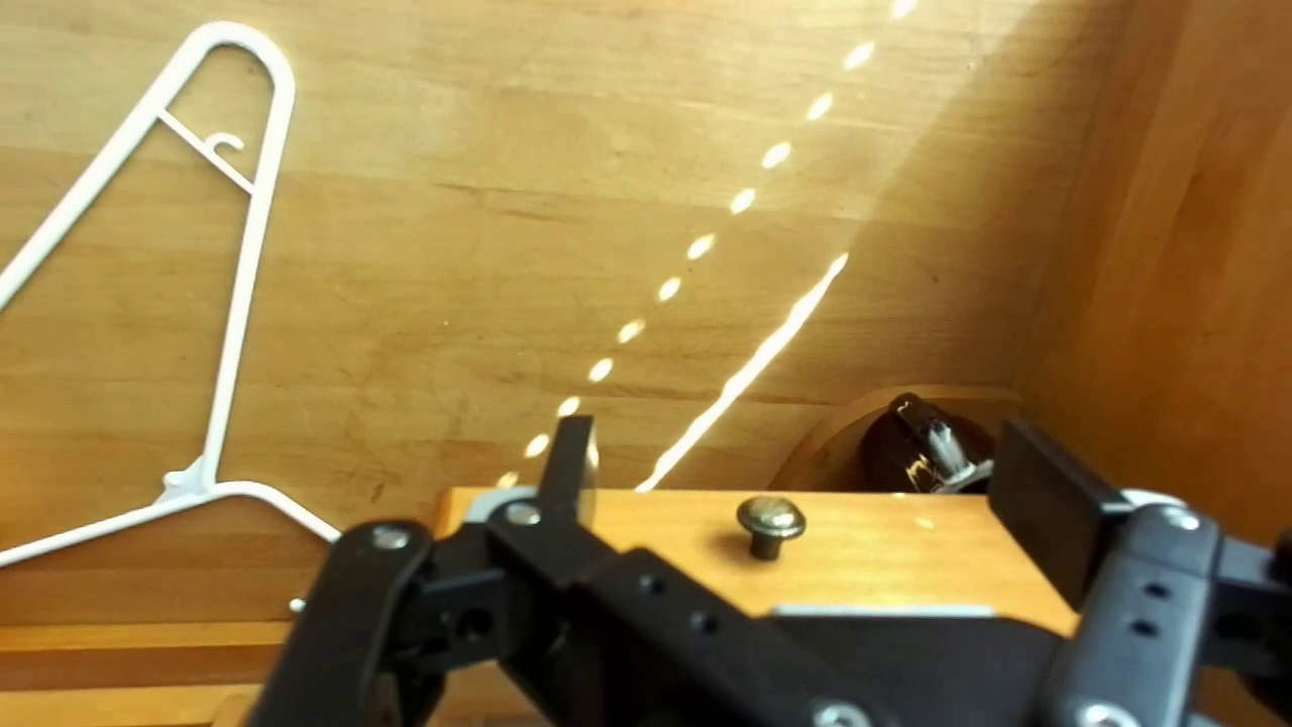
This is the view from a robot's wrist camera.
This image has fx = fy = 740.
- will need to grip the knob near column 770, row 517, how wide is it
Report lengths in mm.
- 17 millimeters
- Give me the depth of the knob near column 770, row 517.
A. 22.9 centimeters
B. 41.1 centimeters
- A
